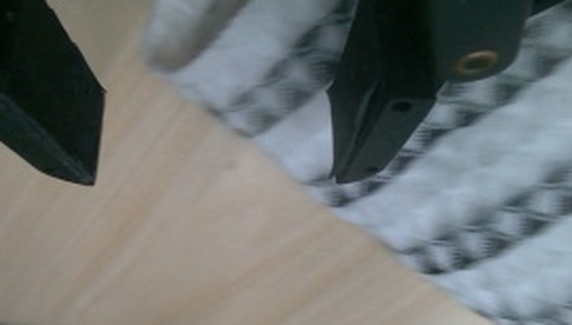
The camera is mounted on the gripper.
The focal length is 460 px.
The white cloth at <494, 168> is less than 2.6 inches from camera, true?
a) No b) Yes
a
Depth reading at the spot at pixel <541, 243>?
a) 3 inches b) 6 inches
b
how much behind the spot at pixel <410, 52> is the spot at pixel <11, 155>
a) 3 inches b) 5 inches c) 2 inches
a
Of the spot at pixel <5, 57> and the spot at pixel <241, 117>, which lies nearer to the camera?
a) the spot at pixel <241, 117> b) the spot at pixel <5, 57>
b
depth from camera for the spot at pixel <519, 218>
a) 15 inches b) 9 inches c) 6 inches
c
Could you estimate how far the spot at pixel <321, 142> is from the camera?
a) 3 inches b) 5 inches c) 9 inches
b
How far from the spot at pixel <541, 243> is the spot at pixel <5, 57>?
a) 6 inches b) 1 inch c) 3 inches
a
